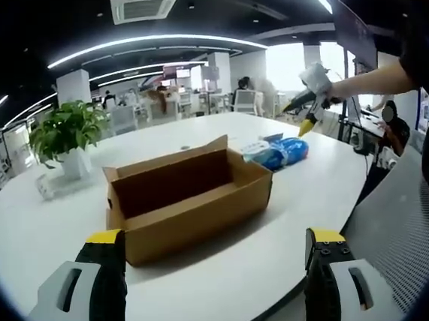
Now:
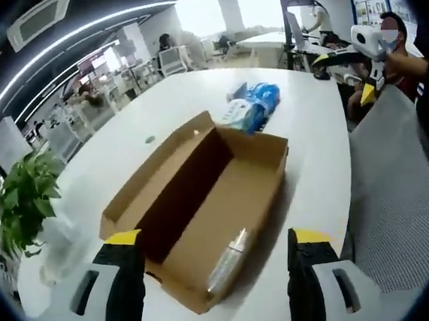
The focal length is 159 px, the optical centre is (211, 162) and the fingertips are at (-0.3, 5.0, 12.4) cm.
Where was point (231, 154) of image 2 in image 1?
[231, 177]
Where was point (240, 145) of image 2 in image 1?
[242, 175]
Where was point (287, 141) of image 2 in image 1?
[271, 173]
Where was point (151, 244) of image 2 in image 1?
[128, 202]
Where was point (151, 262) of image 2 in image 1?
[121, 212]
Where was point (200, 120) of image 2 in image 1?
[220, 141]
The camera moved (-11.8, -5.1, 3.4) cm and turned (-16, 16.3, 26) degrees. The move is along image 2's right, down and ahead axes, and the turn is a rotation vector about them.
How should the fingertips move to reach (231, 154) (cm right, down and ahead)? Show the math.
In image 1: (231, 177)
Lens distortion: small
Without the rotation = (231, 177) rotated by (16, -16.3, -26) degrees = (181, 133)
Parallax in x = 181 - 231 = -50 px
Pixels from centre = 181 - 211 = -30 px
Depth = (focal length * move right - pixels from centre * move ahead) / parallax = (159 * (-11.8) - (-30) * 3.4) / (-50) = (-1876.2 - (-102)) / (-50) = -1774.2 / (-50) = 35.5 cm
Right of the camera ≈ 4.3 cm
Down from the camera ≈ -1.9 cm
Offset = (right, down, depth) - fingertips = (4.3, -1.9, 35.5) - (-0.3, 5.0, 12.4) = (4.6, -6.9, 23.1) cm
Between the fingers? no
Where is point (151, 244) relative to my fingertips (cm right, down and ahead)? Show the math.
In image 1: (128, 202)
Lens distortion: significant, but it mostly cancels in the depth
Without the rotation = (128, 202) rotated by (16, -16.3, -26) degrees = (90, 208)
Parallax in x = 90 - 151 = -61 px
Pixels from centre = 90 - 211 = -121 px
Depth = (focal length * move right - pixels from centre * move ahead) / parallax = (159 * (-11.8) - (-121) * 3.4) / (-61) = (-1876.2 - (-411.4)) / (-61) = -1464.8 / (-61) = 24.0 cm
Right of the camera ≈ -10.8 cm
Down from the camera ≈ 14.6 cm
Offset = (right, down, depth) - fingertips = (-10.8, 14.6, 24.0) - (-0.3, 5.0, 12.4) = (-10.5, 9.6, 11.6) cm
Between the fingers? no
